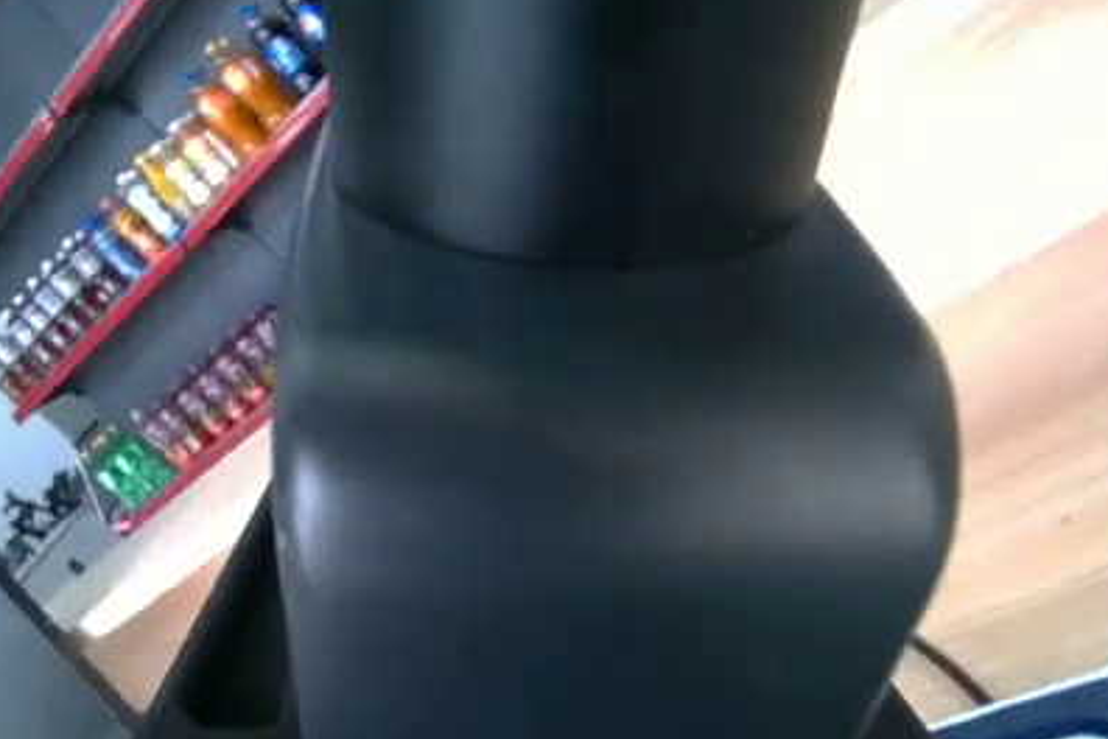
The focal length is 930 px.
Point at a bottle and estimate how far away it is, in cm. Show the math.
Pixel: (244, 71)
Edges: (211, 42), (285, 115)
Size in pixels = √((285 - 211)² + (115 - 42)²) = 104 px
Actual size ≈ 21.0 cm
Depth = focal length × actual size / size in pixels = 930 × 21.0 / 104 = 187.8 cm
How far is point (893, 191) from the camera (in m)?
0.47
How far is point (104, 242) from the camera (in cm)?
205.1
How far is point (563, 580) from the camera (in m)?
0.05
